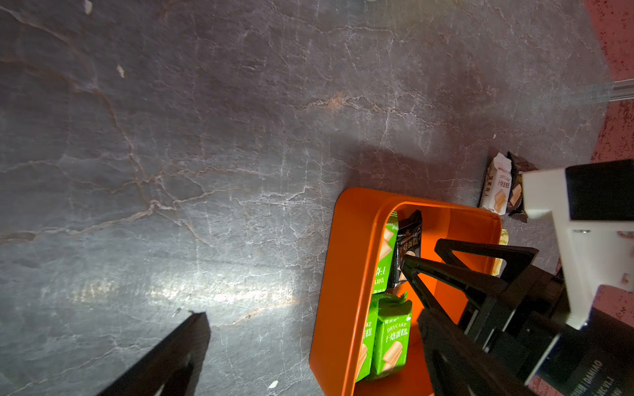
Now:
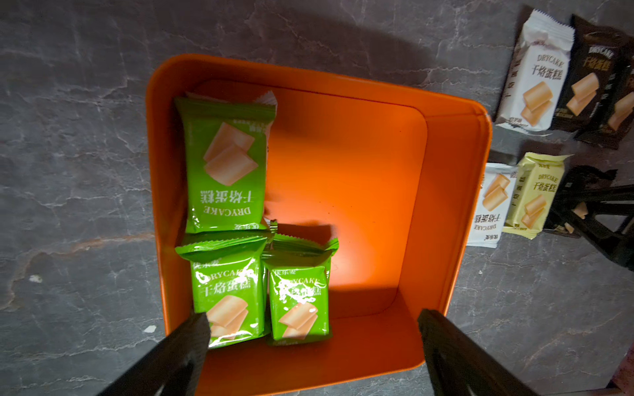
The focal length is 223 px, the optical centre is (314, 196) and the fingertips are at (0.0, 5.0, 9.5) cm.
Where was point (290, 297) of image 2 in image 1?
[391, 339]
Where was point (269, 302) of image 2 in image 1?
[378, 346]
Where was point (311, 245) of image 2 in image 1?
[394, 298]
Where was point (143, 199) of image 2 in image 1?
[294, 272]
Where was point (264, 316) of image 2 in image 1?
[372, 358]
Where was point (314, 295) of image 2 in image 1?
[402, 335]
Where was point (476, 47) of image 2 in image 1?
[472, 167]
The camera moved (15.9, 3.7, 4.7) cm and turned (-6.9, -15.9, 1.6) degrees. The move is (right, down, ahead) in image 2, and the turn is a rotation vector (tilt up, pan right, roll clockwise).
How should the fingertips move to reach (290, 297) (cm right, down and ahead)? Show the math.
Same point in image 1: (391, 339)
Lens distortion: small
With the camera's turn undone = (391, 339) rotated by (6.9, 15.9, -1.6) degrees = (465, 318)
Shift in x = 465 − 290 = 175 px
Pixels from centre = 465 − 314 = 151 px
Depth = (focal length × move right − pixels from centre × move ahead) ÷ shift = (223 × 15.9 − 151 × 4.7) ÷ 175 = (3545.7 − 709.7) ÷ 175 = 2836 ÷ 175 = 16.2 cm
Right of the camera ≈ -1.8 cm
Down from the camera ≈ 6.9 cm
Offset = (right, down, depth) − fingertips = (-1.8, 6.9, 16.2) − (0.0, 5.0, 9.5) = (-1.8, 1.9, 6.7) cm
If I closed now, would that point be between the fingertips? no
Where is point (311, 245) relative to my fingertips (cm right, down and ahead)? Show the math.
Same point in image 1: (394, 298)
Lens distortion: small
With the camera's turn undone = (394, 298) rotated by (6.9, 15.9, -1.6) degrees = (470, 276)
Shift in x = 470 − 311 = 159 px
Pixels from centre = 470 − 314 = 156 px
Depth = (focal length × move right − pixels from centre × move ahead) ÷ shift = (223 × 15.9 − 156 × 4.7) ÷ 159 = (3545.7 − 733.2) ÷ 159 = 2812.5 ÷ 159 = 17.7 cm
Right of the camera ≈ -0.3 cm
Down from the camera ≈ 3.6 cm
Offset = (right, down, depth) − fingertips = (-0.3, 3.6, 17.7) − (0.0, 5.0, 9.5) = (-0.3, -1.4, 8.2) cm
If I closed now, would that point be between the fingertips? no
